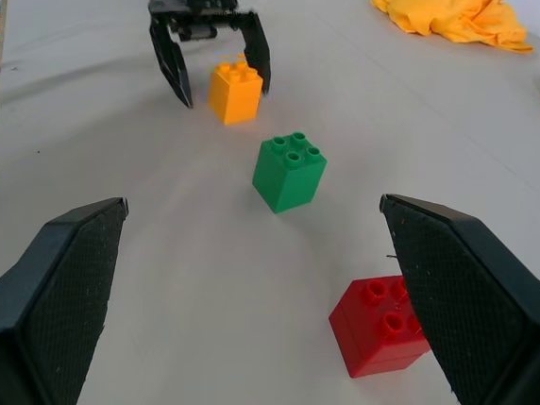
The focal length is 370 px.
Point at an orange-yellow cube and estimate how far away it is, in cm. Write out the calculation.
Location: (234, 92)
Edges: (208, 88), (260, 91)
Apparent span = sqrt((260 - 208)^2 + (91 - 88)^2) = 52 px
Physical span ≈ 4.5 cm
Depth = focal length * physical span / apparent span = 370 * 4.5 / 52 = 32.0 cm
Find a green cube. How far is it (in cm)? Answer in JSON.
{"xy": [288, 171], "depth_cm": 22.8}
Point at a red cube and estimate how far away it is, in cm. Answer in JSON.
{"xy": [379, 325], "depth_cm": 15.8}
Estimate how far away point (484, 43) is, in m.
0.578
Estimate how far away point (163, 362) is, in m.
0.170
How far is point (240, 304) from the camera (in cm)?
19.8
